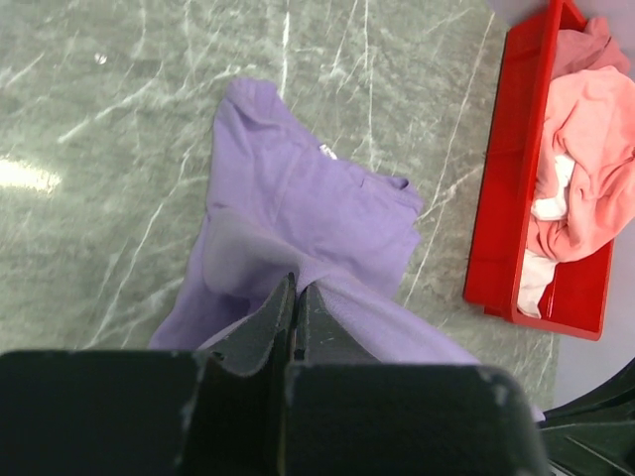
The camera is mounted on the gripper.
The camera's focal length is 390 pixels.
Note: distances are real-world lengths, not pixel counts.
Going straight from pixel column 201, row 304 to pixel column 261, row 144 covers 142 millimetres.
Going straight from pixel column 356, row 30 to pixel column 249, row 212 covers 233 millimetres.
Going straight from pixel column 263, row 357 to pixel column 492, row 327 covers 576 millimetres.
The estimated depth of pixel column 249, row 212 from the camera is 331 millimetres.
From the camera, pixel column 356, row 30 is more distant than pixel column 261, row 144 by 75 millimetres.
Pixel column 201, row 304 appears at a camera distance of 313 millimetres.
From the lens, pixel column 263, row 357 is about 75 millimetres away.
Of pixel column 492, row 327 and pixel column 287, row 228, the camera is closer to pixel column 287, row 228.
